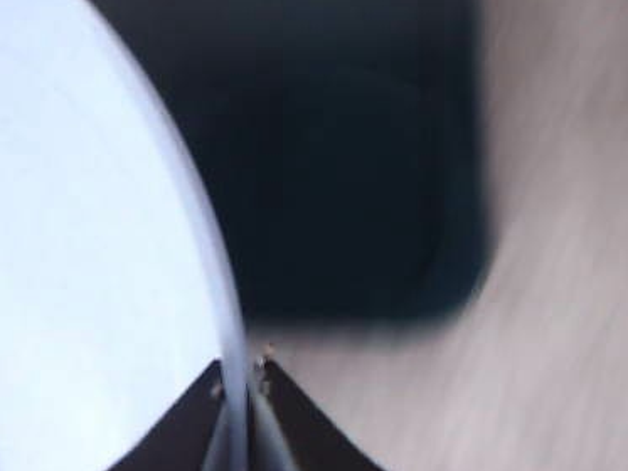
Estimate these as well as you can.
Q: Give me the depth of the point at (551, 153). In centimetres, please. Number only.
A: 21.3
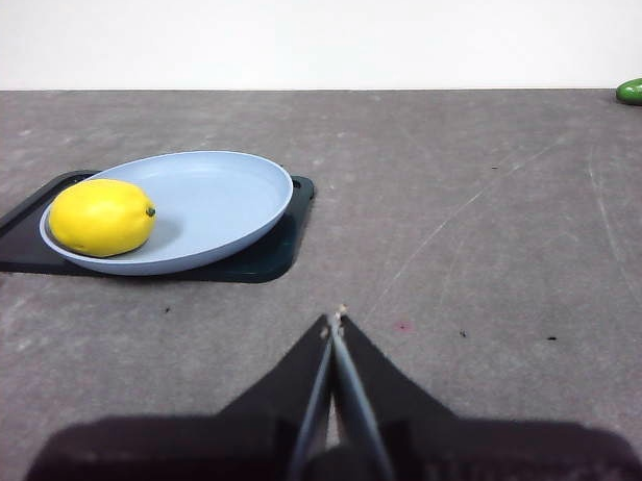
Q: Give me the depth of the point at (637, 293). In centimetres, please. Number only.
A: 31.8
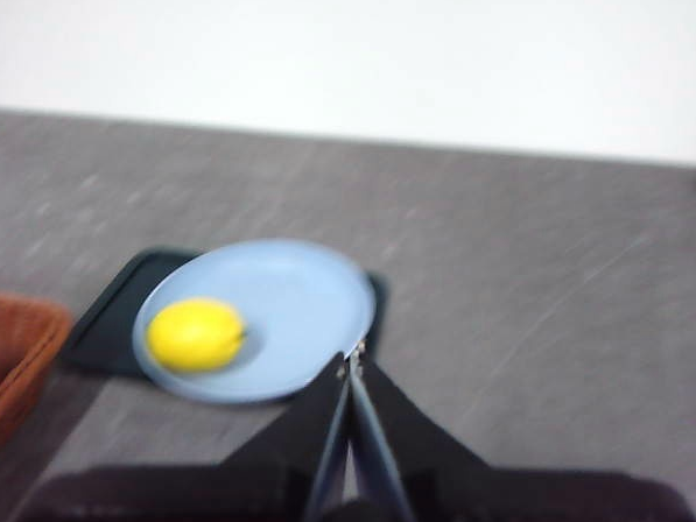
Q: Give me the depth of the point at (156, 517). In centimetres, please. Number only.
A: 5.2
